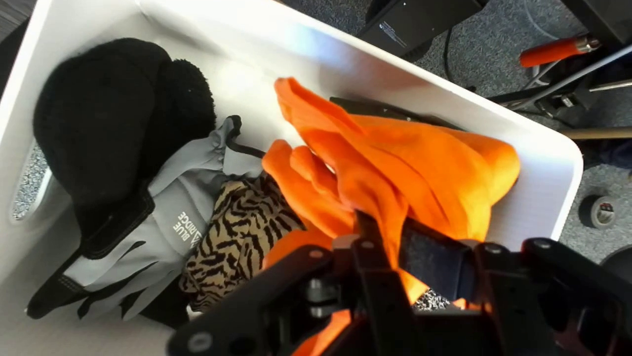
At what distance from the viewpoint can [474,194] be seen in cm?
17.2

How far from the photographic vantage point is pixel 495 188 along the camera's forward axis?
0.613 ft

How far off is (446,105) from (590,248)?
4.644ft

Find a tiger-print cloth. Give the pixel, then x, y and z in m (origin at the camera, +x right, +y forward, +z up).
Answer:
(241, 217), at (-0.068, 0.326, -0.034)

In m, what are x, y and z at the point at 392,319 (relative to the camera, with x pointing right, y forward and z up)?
(0.017, 0.084, -0.032)

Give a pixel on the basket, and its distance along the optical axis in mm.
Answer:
(535, 207), 305 mm

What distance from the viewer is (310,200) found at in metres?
0.20

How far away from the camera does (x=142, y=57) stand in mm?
282

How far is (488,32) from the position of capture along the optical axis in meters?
1.17

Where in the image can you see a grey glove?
(182, 202)

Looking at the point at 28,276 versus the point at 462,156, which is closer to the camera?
the point at 462,156

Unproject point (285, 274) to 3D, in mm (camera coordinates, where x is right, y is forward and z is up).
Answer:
(-10, 109, -28)

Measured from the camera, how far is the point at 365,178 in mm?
165

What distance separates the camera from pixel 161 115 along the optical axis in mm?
296

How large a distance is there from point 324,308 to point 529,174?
0.906 ft

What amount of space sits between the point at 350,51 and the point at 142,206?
190 millimetres

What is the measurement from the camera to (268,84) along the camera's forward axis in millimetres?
361

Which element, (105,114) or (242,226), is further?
(242,226)

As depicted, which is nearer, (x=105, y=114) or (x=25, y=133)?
(x=25, y=133)

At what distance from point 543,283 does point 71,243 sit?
359mm
